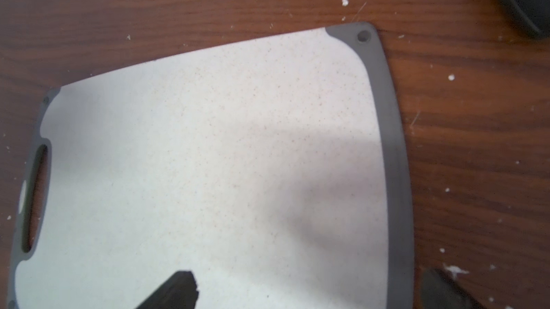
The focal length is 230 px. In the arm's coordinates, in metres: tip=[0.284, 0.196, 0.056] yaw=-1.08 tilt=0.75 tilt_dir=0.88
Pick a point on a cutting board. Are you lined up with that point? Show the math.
Cutting board: pixel (227, 165)
Going straight down, the gripper lands at: (324, 254)
Gap right in the picture ~ -0.068 m
Gap up in the picture ~ 0.049 m
Picture right, in the arm's axes = (cos(yaw), sin(yaw)) = (cos(-1.08), sin(-1.08)) = (0.471, -0.882)
Picture up, in the arm's axes = (-sin(yaw), cos(yaw)) = (0.882, 0.471)
Move = gap right * picture right + gap up * picture up = -0.068 * (0.471, -0.882) + 0.049 * (0.882, 0.471) = (0.011, 0.083) m
Goal = tip + move = (0.284, 0.196) + (0.011, 0.083) = (0.295, 0.279) m
Distance to move = sqrt(0.011**2 + 0.083**2) = 0.084 m
Lined up (within 0.02 m)? 0.084 >= 0.02, so no
